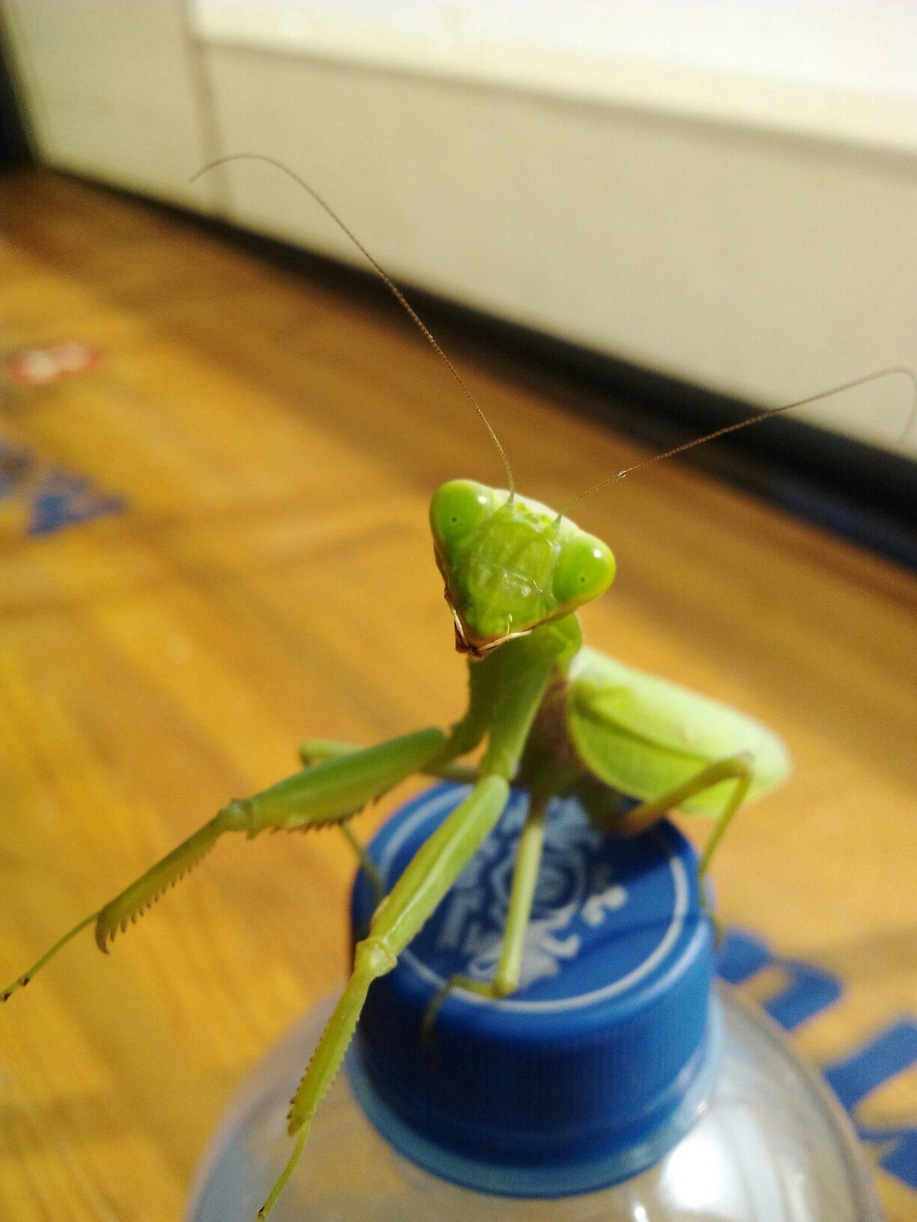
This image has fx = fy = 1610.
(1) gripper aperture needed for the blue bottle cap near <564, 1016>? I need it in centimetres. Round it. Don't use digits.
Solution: three centimetres
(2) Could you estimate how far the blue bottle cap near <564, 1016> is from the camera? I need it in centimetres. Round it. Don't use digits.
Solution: twelve centimetres
